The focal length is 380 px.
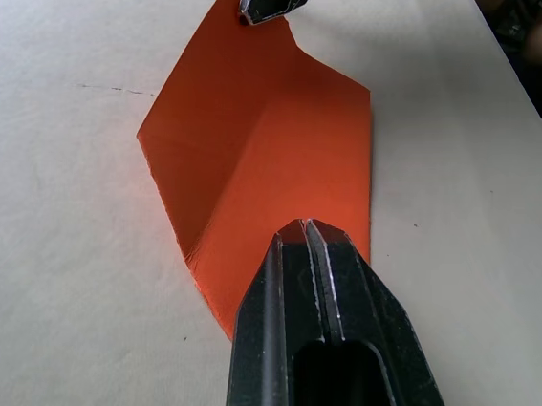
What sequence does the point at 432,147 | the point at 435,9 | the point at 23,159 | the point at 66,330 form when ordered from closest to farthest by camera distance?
the point at 66,330
the point at 23,159
the point at 432,147
the point at 435,9

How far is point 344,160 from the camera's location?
0.413ft

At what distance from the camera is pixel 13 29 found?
14.3cm

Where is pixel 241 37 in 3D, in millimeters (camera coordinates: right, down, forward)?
(-10, -55, 126)

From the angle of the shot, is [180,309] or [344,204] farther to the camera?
[344,204]

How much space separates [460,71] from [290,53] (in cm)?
9.6

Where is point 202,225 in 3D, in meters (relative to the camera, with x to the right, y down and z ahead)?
(-0.018, 0.006, 0.100)

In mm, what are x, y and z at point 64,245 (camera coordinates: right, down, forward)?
(-51, 10, 92)

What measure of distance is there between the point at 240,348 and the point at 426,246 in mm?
71

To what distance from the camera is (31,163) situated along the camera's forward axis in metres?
0.106

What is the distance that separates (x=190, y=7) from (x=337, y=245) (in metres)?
0.150

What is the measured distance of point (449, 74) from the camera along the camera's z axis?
182 millimetres

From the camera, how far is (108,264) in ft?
0.299

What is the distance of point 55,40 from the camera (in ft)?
0.469

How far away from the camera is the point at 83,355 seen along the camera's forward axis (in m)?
0.078

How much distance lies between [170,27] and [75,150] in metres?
0.080

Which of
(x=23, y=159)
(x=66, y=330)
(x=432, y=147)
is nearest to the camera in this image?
(x=66, y=330)

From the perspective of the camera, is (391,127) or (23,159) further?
(391,127)

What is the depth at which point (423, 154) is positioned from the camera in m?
0.140

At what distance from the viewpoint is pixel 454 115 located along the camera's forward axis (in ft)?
0.525

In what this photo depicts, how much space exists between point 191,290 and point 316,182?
51mm

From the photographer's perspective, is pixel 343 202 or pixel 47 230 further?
pixel 343 202
